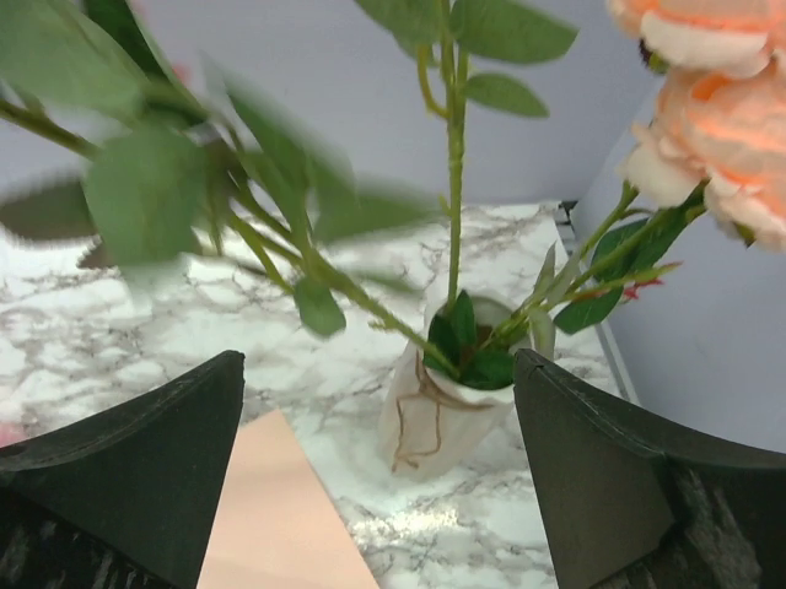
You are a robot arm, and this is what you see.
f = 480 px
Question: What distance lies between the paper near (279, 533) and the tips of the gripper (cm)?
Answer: approx. 34 cm

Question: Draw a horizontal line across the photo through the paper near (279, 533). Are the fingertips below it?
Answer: no

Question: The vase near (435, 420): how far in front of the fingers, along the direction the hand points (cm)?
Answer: approx. 5 cm

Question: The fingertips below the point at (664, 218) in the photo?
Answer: yes

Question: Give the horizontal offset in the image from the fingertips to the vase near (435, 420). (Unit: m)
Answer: right: 0.03 m

